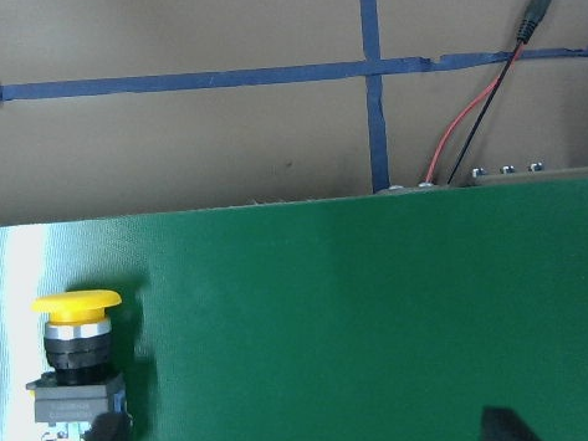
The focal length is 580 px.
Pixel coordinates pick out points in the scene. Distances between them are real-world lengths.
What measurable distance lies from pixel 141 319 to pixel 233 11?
20.1 centimetres

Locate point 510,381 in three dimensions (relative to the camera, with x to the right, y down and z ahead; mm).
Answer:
(101, 76, 278)

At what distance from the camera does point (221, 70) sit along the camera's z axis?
0.357m

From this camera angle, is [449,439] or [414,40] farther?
[414,40]

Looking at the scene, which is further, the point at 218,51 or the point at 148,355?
the point at 218,51

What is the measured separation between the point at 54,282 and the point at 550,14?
1.076ft

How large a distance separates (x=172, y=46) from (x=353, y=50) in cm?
11.3

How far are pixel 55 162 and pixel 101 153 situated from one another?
0.029 m

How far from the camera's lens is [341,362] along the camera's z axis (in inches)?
10.89

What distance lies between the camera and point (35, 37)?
35.5 centimetres

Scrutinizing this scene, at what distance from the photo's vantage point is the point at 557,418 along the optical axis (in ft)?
0.905

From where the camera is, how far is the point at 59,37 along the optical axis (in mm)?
356

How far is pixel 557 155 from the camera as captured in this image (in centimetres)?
35.7

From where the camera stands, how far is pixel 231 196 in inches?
13.79

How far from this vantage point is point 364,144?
355 millimetres

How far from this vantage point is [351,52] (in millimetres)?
359

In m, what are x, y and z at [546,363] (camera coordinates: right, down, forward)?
(0.118, 0.067, 0.279)

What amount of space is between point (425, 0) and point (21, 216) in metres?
0.283

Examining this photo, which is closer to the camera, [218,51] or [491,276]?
[491,276]

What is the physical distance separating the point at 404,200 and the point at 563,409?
0.121m

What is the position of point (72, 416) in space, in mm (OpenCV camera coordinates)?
(-100, 89, 257)
